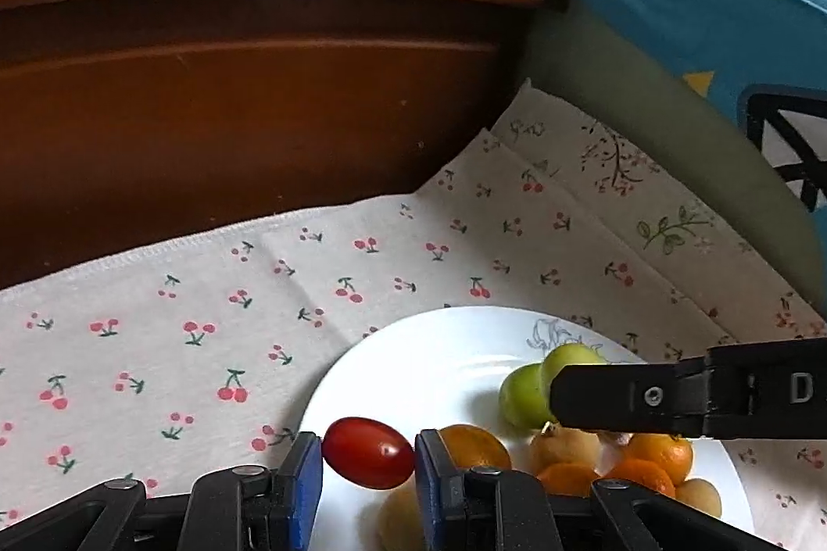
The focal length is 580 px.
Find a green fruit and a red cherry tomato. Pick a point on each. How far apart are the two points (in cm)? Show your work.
Green fruit: pixel (521, 401), depth ≈ 23.5 cm
Red cherry tomato: pixel (365, 450), depth ≈ 13.8 cm
Gap in the image plane ≈ 6.3 cm
Depth gap = 23.5 − 13.8 = 9.7 cm
Distance = √(gap in the image plane² + depth gap²) = √(6.3² + 9.7²) = 11.6 cm
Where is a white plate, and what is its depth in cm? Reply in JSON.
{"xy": [434, 370], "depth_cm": 25.9}
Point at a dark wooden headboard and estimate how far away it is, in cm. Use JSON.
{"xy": [1, 116], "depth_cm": 22.9}
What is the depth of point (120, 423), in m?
0.21
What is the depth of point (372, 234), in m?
0.34
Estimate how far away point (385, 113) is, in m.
0.34
